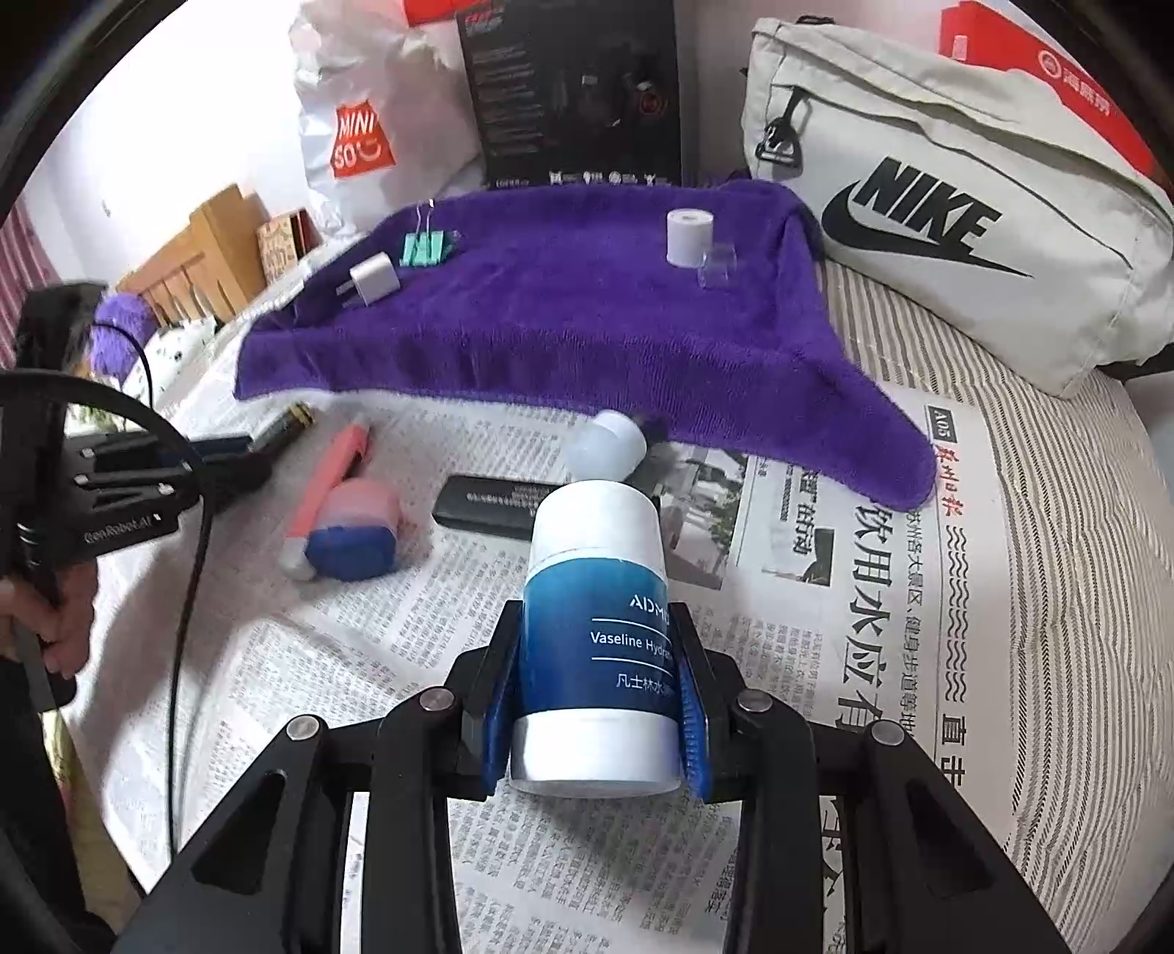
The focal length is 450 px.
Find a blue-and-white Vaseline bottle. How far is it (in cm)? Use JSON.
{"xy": [596, 730], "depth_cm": 7.6}
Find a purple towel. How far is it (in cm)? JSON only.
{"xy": [560, 303], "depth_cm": 23.7}
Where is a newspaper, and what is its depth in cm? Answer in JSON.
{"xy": [845, 607], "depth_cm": 12.7}
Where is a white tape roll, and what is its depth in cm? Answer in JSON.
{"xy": [690, 227], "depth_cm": 23.3}
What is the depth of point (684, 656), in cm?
9.1
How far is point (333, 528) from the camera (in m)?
0.145
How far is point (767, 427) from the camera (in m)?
0.157
